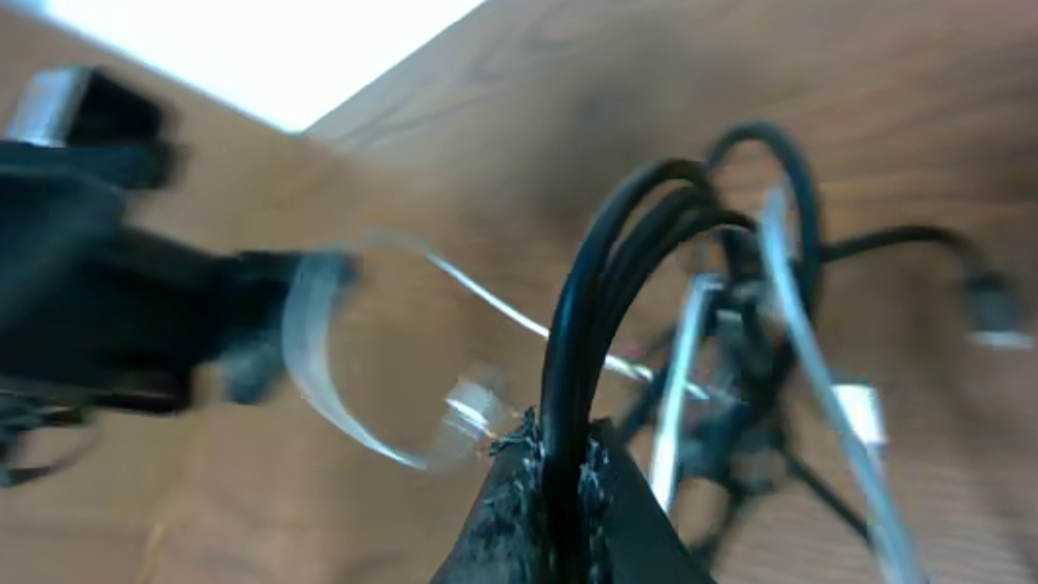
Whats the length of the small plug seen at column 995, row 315 About 1.1in.
